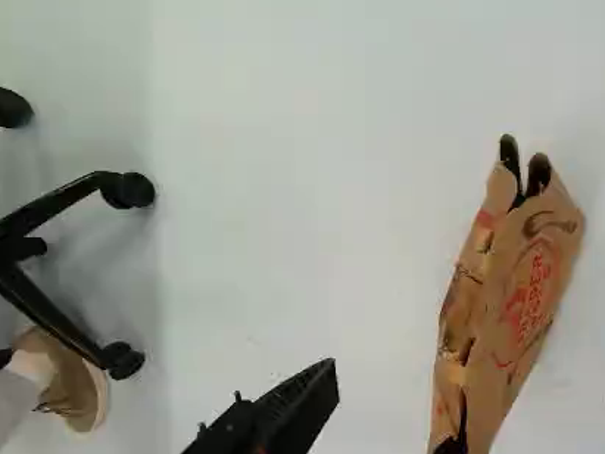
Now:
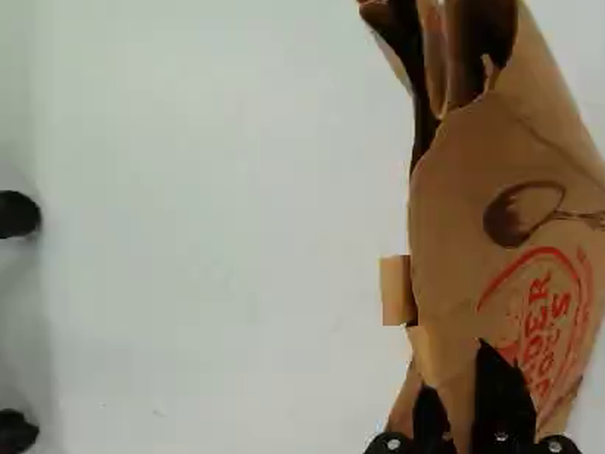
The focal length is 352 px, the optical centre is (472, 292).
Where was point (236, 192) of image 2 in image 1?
[318, 178]
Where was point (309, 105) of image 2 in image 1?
[373, 118]
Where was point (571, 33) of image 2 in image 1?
[553, 77]
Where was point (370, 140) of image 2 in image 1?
[415, 145]
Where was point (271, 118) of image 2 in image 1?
[345, 127]
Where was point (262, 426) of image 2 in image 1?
[332, 346]
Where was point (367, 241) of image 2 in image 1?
[412, 214]
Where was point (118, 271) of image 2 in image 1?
[224, 234]
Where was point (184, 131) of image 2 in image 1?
[279, 133]
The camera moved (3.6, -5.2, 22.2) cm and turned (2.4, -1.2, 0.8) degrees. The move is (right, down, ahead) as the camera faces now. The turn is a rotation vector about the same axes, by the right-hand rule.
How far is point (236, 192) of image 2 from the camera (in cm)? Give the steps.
In image 1: (318, 178)
Lens distortion: small
Corrected for the turn = (318, 178) rotated by (-2.4, 1.2, -0.8) degrees = (327, 197)
Disparity in x = 327 − 236 = 91 px
Pixels from centre = 327 − 472 = -145 px
Depth = (focal length × move right − pixels from centre × move ahead) / disparity = (352 × 3.6 − (-145) × 22.2) / 91 = (1267.2 − (-3219)) / 91 = 4486.2 / 91 = 49.3 cm
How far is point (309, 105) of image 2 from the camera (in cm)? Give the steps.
In image 1: (373, 118)
Lens distortion: small
Corrected for the turn = (373, 118) rotated by (-2.4, 1.2, -0.8) degrees = (380, 138)
Disparity in x = 380 − 309 = 71 px
Pixels from centre = 380 − 472 = -92 px
Depth = (focal length × move right − pixels from centre × move ahead) / disparity = (352 × 3.6 − (-92) × 22.2) / 71 = (1267.2 − (-2042.4)) / 71 = 3309.6 / 71 = 46.6 cm
